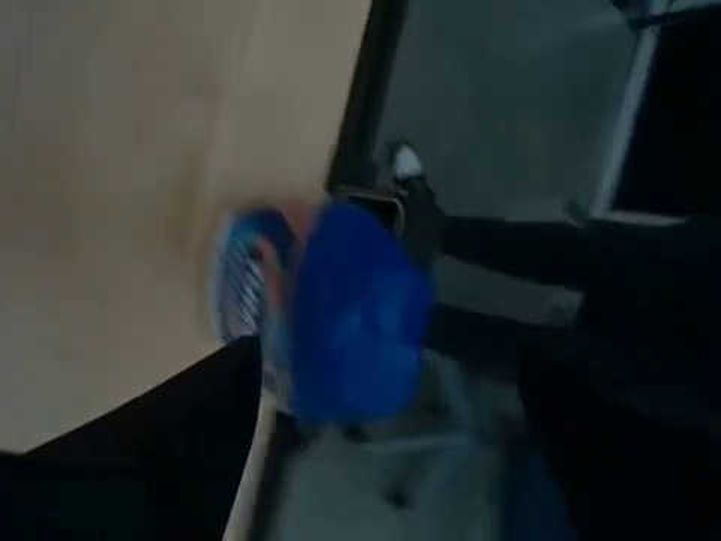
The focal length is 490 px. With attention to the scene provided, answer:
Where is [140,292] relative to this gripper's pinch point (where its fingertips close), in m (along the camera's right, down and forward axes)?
(-0.092, -0.012, 0.074)

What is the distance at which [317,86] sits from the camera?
21.2 centimetres

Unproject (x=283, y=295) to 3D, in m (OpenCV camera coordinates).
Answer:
(-0.022, 0.007, 0.135)

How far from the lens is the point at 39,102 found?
0.151m

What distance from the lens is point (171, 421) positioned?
0.065m

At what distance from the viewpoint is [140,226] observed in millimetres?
178

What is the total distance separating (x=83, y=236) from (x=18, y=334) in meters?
0.039

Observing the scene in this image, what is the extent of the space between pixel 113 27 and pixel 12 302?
9.7cm

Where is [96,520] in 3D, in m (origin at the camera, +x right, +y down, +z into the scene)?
(-0.026, 0.024, 0.046)

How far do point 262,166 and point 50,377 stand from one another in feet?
0.370

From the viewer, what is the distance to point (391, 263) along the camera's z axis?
13.0 cm

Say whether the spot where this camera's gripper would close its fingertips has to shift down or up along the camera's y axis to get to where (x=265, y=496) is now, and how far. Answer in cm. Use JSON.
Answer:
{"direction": "down", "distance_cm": 8.9}

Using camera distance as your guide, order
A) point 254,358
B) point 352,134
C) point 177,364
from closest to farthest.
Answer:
point 254,358
point 177,364
point 352,134

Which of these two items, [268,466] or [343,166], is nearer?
[343,166]

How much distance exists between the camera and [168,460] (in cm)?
6.1

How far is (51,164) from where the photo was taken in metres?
0.156

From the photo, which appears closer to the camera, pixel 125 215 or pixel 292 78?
pixel 125 215

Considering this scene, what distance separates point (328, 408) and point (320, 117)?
0.136m

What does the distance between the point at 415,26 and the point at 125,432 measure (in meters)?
1.325

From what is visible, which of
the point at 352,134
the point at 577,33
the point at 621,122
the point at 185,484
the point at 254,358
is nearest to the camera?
the point at 185,484

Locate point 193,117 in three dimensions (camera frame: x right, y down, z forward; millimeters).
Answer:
(-63, -57, 181)

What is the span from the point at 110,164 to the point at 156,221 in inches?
1.01

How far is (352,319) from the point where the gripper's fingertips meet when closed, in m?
0.020

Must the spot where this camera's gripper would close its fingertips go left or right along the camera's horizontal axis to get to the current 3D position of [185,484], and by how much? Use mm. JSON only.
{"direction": "left", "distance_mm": 32}

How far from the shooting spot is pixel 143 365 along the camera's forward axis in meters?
0.191

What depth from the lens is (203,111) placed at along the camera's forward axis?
0.184 m

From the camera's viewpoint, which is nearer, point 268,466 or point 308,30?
point 308,30
